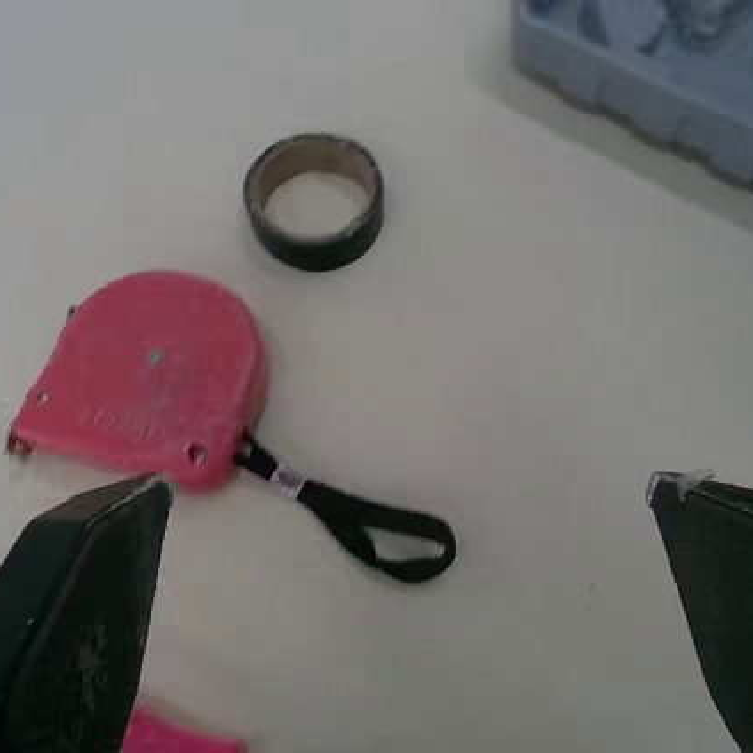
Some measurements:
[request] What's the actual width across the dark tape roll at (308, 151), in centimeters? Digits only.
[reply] 4.2
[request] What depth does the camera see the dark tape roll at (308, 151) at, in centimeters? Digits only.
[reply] 22.1
